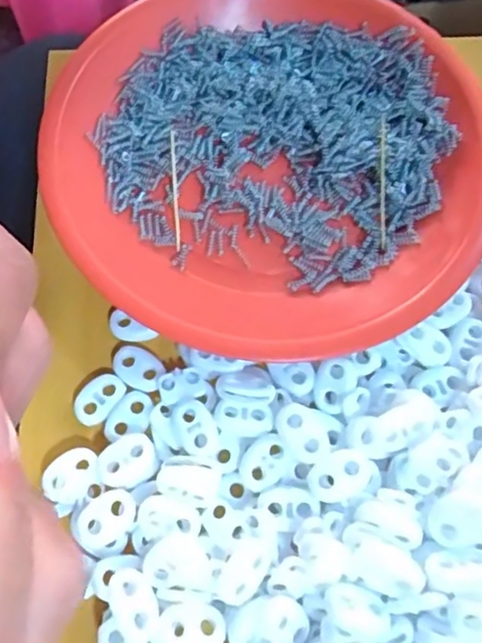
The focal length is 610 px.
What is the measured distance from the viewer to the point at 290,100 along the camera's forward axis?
0.285 metres

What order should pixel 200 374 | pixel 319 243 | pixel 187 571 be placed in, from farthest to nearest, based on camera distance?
1. pixel 319 243
2. pixel 200 374
3. pixel 187 571

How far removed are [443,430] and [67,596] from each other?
16.7 centimetres

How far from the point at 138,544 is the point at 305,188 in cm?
16.5

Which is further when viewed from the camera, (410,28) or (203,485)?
(410,28)

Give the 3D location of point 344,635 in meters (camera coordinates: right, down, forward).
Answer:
(0.031, 0.098, 0.209)

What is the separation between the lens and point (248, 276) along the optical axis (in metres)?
0.266

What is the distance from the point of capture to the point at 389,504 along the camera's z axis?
0.223 m

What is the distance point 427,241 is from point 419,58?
9.0 cm

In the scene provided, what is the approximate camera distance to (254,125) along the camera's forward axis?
0.925 ft

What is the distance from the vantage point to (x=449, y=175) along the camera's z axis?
0.274 m

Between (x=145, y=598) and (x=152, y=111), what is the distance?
0.668ft

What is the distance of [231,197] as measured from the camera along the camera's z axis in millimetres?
274

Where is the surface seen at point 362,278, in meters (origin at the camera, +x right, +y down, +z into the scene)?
(0.050, -0.019, 0.266)

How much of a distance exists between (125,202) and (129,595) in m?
0.156

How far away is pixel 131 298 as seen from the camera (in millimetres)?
235

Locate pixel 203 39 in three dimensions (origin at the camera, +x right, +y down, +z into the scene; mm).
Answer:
(-18, -139, 290)

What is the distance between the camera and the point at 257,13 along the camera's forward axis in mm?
295

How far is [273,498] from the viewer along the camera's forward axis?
0.228 meters

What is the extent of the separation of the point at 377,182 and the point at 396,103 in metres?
0.040

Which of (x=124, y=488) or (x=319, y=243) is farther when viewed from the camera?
(x=319, y=243)

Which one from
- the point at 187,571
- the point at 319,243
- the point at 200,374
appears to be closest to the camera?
the point at 187,571

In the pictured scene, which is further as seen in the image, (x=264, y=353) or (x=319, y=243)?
(x=319, y=243)
